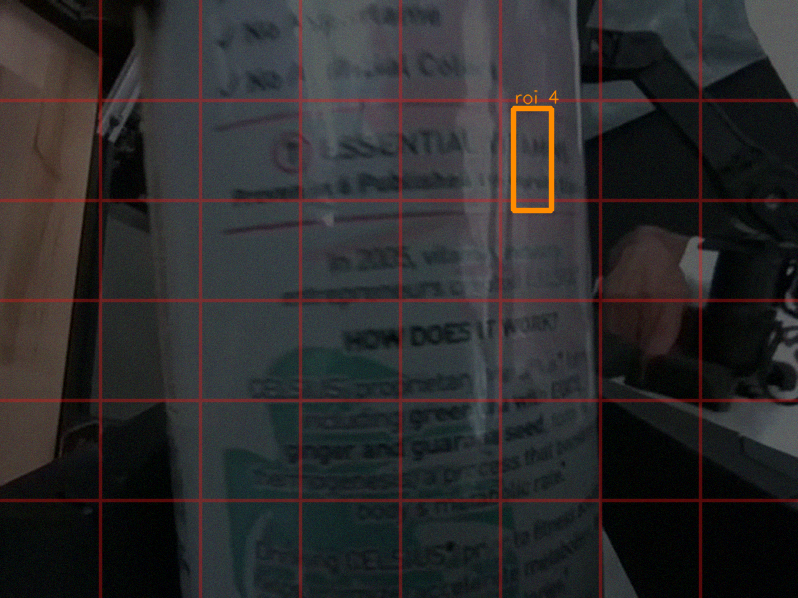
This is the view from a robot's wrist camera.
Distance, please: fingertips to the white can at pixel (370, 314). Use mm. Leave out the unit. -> 53
